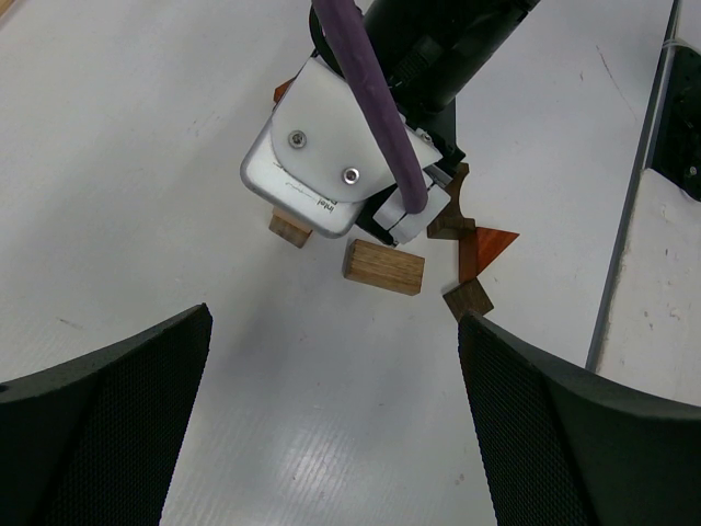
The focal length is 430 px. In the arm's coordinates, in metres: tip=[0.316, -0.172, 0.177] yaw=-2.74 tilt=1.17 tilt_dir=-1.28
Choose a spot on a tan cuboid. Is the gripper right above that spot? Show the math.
Tan cuboid: pixel (383, 266)
Spot straight below the gripper: (280, 352)
Offset right in the picture ≈ 0.074 m
Offset up in the picture ≈ 0.066 m
Picture right, in the arm's axes = (cos(yaw), sin(yaw)) = (cos(-2.74), sin(-2.74)) = (-0.920, -0.391)
Picture up, in the arm's axes = (-sin(yaw), cos(yaw)) = (0.391, -0.920)
Move = offset right × picture right + offset up × picture up = 0.074 × (-0.920, -0.391) + 0.066 × (0.391, -0.920) = (-0.042, -0.090) m
New position = tip + move = (0.316, -0.172) + (-0.042, -0.090) = (0.274, -0.262) m
Distance to move = √((-0.042)² + (-0.090)²) = 0.099 m
Lined up (within 0.02 m)? 0.099 ≥ 0.02, so no
